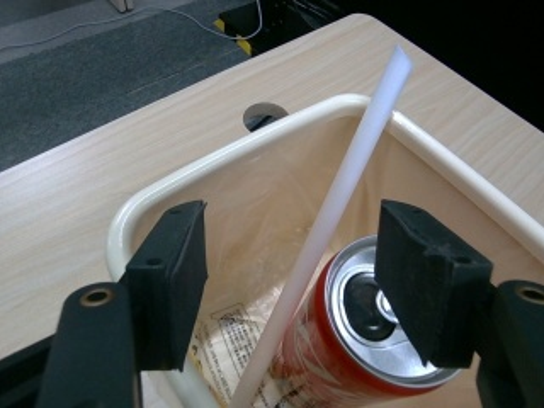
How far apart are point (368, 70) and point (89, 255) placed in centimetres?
36.0

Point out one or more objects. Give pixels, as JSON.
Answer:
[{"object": "long white straw", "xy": [330, 223]}]

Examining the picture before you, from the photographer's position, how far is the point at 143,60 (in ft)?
4.372

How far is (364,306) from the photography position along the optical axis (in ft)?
0.426

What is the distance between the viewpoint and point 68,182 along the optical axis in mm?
313

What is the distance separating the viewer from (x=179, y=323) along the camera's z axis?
0.075m

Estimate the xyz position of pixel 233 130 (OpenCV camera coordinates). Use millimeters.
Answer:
(-38, -74, 367)

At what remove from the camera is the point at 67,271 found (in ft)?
0.897

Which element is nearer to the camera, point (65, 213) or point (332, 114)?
point (332, 114)

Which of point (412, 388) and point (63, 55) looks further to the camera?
point (63, 55)

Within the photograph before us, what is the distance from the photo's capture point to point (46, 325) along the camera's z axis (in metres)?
0.252

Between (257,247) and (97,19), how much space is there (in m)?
1.548

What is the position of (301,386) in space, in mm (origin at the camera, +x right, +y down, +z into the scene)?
(14, 87, 175)

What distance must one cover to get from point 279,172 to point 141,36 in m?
1.449

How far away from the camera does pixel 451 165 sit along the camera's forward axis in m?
0.178

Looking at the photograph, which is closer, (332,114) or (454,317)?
(454,317)

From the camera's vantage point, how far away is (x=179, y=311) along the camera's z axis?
7.5 cm

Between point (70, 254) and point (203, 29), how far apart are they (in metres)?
1.402
